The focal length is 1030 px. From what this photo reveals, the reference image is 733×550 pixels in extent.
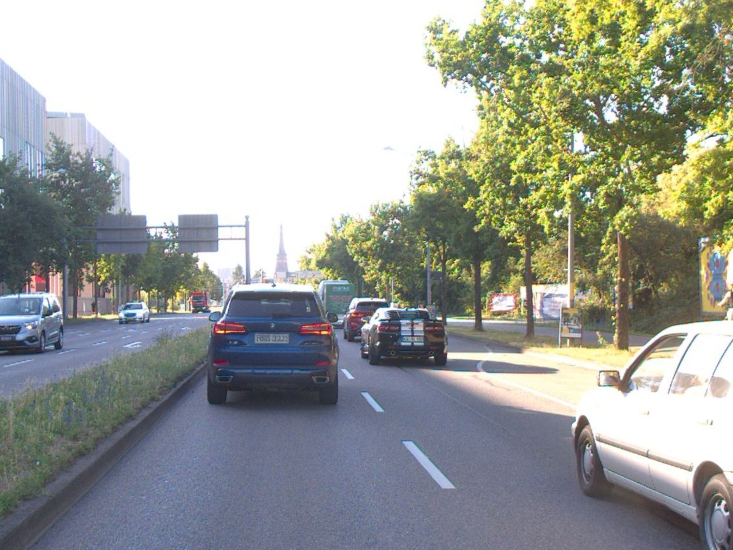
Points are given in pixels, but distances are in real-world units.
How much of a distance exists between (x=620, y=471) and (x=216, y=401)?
7971 millimetres

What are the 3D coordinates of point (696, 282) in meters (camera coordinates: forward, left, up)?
(43.52, -13.62, -0.29)

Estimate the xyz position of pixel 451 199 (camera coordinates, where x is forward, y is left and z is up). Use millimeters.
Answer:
(49734, -4044, 3423)

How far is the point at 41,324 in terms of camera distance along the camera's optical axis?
31365 millimetres

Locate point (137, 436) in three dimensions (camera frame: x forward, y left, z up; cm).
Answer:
(1103, 248, -166)

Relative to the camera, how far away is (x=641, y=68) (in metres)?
22.7

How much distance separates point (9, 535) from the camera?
5.87 meters

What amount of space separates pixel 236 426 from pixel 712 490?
740cm

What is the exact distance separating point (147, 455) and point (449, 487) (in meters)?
3.25

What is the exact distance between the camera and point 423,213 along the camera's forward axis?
48.2 meters

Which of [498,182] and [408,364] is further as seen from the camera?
[498,182]

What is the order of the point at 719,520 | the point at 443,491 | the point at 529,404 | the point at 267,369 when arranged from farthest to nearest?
the point at 529,404
the point at 267,369
the point at 443,491
the point at 719,520

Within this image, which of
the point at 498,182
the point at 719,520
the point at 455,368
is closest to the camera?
the point at 719,520

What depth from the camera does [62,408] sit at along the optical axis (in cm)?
1084

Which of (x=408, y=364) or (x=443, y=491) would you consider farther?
(x=408, y=364)

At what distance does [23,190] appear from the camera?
6497cm

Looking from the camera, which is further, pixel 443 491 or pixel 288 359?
pixel 288 359

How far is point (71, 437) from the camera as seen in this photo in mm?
9656

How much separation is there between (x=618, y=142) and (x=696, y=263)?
21.5 meters

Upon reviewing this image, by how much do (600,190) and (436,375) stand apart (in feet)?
22.5

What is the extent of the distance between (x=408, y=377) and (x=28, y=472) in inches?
543

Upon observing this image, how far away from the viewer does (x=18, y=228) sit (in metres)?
62.8

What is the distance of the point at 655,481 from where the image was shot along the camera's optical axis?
23.4 feet
